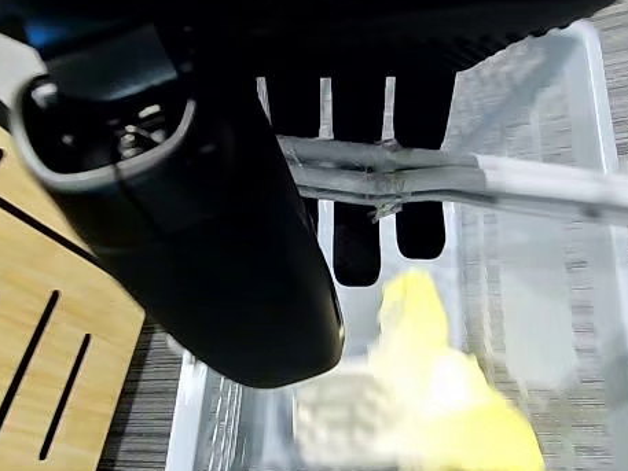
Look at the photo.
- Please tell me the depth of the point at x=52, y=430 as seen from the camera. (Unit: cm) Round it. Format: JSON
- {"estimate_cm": 64}
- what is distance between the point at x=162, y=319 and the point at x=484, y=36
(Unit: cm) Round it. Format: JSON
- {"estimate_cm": 7}
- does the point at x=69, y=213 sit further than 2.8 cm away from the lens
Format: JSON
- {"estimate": true}
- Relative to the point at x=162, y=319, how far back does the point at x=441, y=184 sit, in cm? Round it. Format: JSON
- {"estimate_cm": 3}
